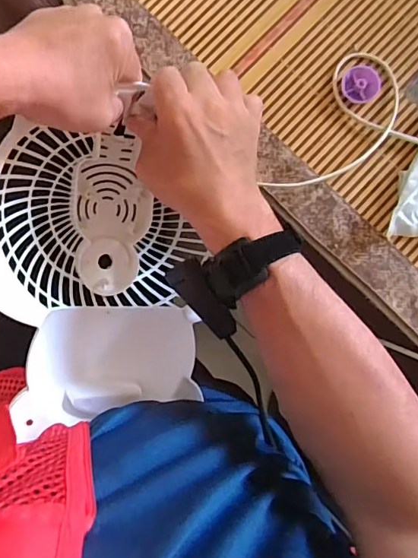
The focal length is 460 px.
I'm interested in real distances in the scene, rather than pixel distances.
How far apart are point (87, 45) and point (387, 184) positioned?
0.293 metres

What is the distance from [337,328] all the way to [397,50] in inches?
11.41

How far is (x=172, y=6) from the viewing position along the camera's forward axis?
1.350 ft

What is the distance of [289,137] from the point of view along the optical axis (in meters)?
0.426

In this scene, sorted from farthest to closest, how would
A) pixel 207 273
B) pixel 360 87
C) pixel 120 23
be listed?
pixel 360 87 > pixel 207 273 > pixel 120 23

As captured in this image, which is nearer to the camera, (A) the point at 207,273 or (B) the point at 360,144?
(A) the point at 207,273

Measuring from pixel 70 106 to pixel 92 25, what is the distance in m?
0.058

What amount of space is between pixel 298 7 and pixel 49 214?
314mm

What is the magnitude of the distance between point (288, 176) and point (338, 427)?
0.224 metres

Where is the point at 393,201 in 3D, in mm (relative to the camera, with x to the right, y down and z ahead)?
(171, -73, 424)

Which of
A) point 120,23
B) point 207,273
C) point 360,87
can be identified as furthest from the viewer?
point 360,87

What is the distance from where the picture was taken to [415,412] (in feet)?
0.998

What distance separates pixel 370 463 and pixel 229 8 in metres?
0.400

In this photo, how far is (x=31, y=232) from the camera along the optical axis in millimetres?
415

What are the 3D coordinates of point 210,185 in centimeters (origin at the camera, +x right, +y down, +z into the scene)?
(0.1, -7.2, 34.3)

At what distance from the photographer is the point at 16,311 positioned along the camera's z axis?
357 millimetres

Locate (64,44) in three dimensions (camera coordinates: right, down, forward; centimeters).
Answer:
(-9.6, -15.6, 28.6)

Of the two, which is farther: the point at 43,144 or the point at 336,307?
the point at 43,144

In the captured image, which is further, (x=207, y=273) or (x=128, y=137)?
(x=128, y=137)

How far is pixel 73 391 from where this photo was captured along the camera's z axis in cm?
42.0

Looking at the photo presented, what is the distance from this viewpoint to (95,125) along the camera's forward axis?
12.63 inches

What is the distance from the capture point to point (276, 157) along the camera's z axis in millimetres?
425

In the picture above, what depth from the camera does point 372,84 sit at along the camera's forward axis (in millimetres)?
413
